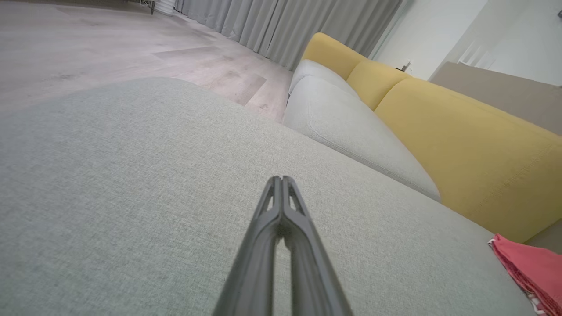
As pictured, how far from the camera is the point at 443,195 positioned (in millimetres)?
766

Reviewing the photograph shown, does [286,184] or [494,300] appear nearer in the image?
[286,184]

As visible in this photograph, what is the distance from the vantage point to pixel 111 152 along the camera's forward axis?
20.3 centimetres

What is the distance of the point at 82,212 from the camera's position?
0.153m

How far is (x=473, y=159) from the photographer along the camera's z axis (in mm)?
723

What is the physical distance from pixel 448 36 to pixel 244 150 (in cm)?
216.2

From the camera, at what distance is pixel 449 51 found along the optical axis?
1.533 m

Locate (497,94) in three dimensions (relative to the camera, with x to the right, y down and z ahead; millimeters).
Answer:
(1129, -378, 1057)

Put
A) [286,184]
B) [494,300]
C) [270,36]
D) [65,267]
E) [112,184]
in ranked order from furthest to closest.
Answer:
[270,36] > [494,300] > [112,184] > [65,267] > [286,184]

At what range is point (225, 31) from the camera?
3.250m

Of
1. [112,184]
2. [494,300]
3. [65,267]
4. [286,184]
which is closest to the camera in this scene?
[286,184]

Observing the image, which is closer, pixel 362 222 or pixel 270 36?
pixel 362 222

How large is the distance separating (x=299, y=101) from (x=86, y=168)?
0.940 m

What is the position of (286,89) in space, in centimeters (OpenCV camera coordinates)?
(6.4, -84.3, 232.8)

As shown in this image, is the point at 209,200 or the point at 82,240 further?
the point at 209,200

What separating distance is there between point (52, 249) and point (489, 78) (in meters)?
1.742

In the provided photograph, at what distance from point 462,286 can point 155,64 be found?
5.503 feet

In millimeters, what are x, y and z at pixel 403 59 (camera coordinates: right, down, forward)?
(1272, -1114, 2176)

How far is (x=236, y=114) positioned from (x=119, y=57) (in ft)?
4.117

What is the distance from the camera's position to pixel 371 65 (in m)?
2.057

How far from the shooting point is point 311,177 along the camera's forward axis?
1.025ft

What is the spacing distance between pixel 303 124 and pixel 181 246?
1.987ft

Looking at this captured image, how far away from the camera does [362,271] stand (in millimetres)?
218
